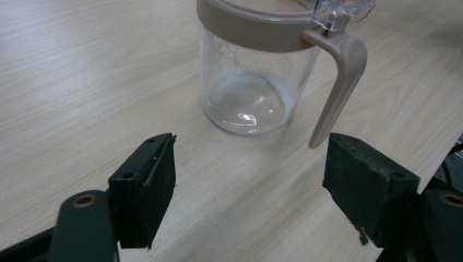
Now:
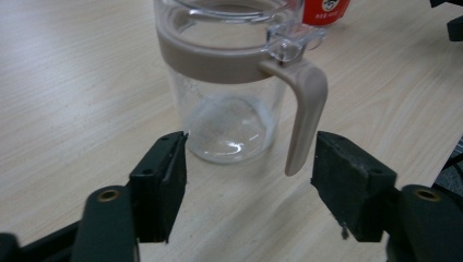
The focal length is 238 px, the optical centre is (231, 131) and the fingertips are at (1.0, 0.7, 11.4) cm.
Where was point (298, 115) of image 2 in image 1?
[335, 86]
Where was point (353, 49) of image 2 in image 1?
[368, 35]
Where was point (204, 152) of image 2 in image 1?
[225, 122]
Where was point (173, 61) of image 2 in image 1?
[211, 25]
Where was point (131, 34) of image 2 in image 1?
[145, 2]
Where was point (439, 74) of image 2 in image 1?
[449, 66]
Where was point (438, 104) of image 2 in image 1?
[447, 93]
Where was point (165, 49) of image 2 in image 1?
[203, 9]
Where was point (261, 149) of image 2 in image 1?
[279, 124]
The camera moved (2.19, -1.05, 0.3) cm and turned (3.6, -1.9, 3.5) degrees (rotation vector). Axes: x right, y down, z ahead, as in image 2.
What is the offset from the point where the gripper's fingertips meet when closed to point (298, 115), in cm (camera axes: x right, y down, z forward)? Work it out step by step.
Same point in image 1: (335, 86)
Lens distortion: small
With the camera's turn undone = (335, 86) rotated by (-3.6, 1.9, -3.5) degrees = (341, 94)
Disparity in x = 341 − 298 = 43 px
Pixels from centre = 341 − 231 = 110 px
Depth = (focal length × move right − pixels from centre × move ahead) / disparity = (238 × 2.19 − 110 × 0.3) / 43 = (521.22 − 33) / 43 = 488.22 / 43 = 11.4 cm
Right of the camera = (x − centre x) × depth / focal length = (298 − 231) × 11.4 / 238 = 3.2 cm
Down from the camera = (y − centre y) × depth / focal length = (115 − 131) × 11.4 / 238 = -0.8 cm
Offset = (right, down, depth) − fingertips = (3.2, -0.8, 11.4) − (1.0, 0.7, 11.4) = (2.2, -1.5, 0.0) cm
Between the fingers? maybe
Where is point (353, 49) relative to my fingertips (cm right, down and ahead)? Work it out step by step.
Same point in image 1: (368, 35)
Lens distortion: small
With the camera's turn undone = (368, 35) rotated by (-3.6, 1.9, -3.5) degrees = (370, 42)
Disparity in x = 370 − 353 = 17 px
Pixels from centre = 370 − 231 = 139 px
Depth = (focal length × move right − pixels from centre × move ahead) / disparity = (238 × 2.19 − 139 × 0.3) / 17 = (521.22 − 41.7) / 17 = 479.52 / 17 = 28.2 cm
Right of the camera = (x − centre x) × depth / focal length = (353 − 231) × 28.2 / 238 = 14.5 cm
Down from the camera = (y − centre y) × depth / focal length = (49 − 131) × 28.2 / 238 = -9.7 cm
Offset = (right, down, depth) − fingertips = (14.5, -9.7, 28.2) − (1.0, 0.7, 11.4) = (13.5, -10.4, 16.8) cm
Between the fingers? no
